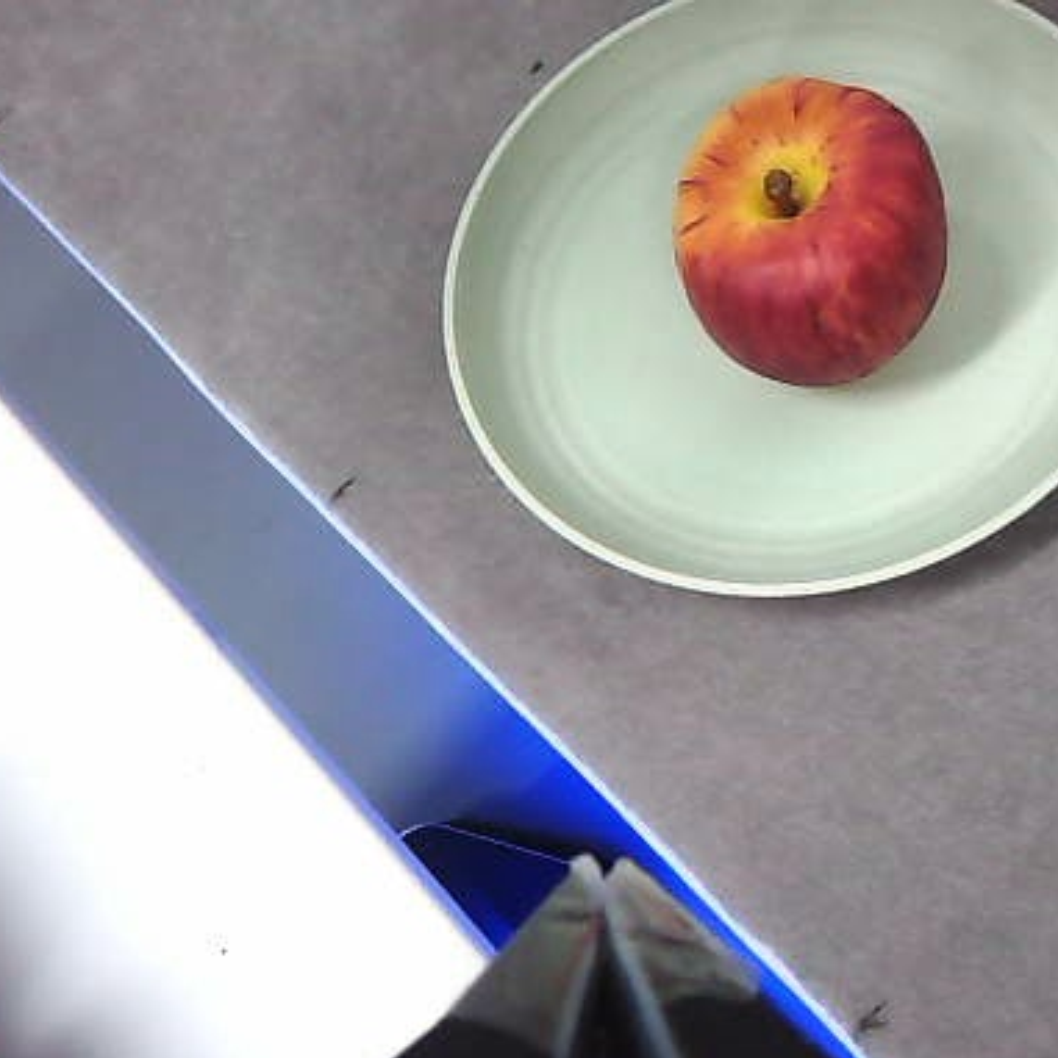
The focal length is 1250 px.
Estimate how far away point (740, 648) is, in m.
0.346
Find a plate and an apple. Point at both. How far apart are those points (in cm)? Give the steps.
Plate: pixel (612, 417), depth ≈ 37.3 cm
Apple: pixel (806, 229), depth ≈ 30.4 cm
Difference in the image plane ≈ 5.7 cm
Depth difference = 37.3 - 30.4 = 6.9 cm
Total distance = √(difference in the image plane² + depth difference²) = √(5.7² + 6.9²) = 8.9 cm
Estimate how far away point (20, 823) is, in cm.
39.5
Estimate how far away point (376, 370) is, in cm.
39.9
